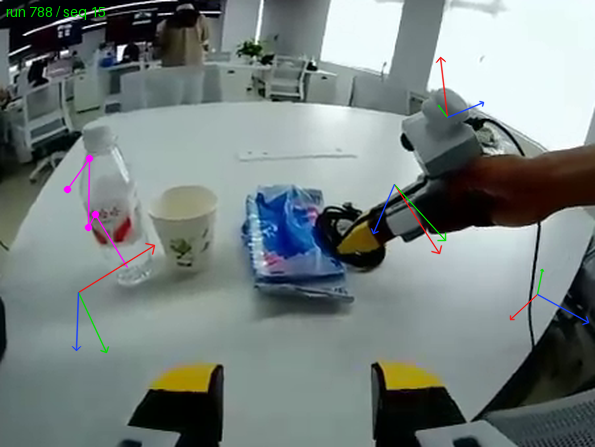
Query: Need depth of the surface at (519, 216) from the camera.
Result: By my estimate, the surface at (519, 216) is 195 mm from the camera.
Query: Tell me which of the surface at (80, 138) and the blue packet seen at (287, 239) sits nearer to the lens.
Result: Measured from the camera, the closer of the surface at (80, 138) and the blue packet seen at (287, 239) is the blue packet seen at (287, 239).
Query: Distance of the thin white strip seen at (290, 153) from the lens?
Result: The depth of the thin white strip seen at (290, 153) is 616 mm.
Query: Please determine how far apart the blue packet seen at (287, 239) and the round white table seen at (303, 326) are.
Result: The round white table seen at (303, 326) lies at a distance from the blue packet seen at (287, 239) of about 99 mm.
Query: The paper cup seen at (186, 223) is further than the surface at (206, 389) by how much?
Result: From the camera, the paper cup seen at (186, 223) is more distant than the surface at (206, 389) by 166 mm.
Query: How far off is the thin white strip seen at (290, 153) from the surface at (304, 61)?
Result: The Euclidean distance from the surface at (304, 61) to the thin white strip seen at (290, 153) measures 3225 mm.
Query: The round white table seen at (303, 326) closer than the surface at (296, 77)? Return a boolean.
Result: true
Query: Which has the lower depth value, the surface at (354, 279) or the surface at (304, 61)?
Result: Looking at the surface at (354, 279) and the surface at (304, 61), what sits nearer the lens is the surface at (354, 279).
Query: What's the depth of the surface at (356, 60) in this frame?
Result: From where the picture was taken, the surface at (356, 60) is about 3570 mm away.
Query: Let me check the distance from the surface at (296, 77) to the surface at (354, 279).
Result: The distance from the surface at (296, 77) to the surface at (354, 279) is 3542 mm.
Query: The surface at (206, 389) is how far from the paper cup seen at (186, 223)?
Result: The actual distance between the paper cup seen at (186, 223) and the surface at (206, 389) is close to 190 mm.
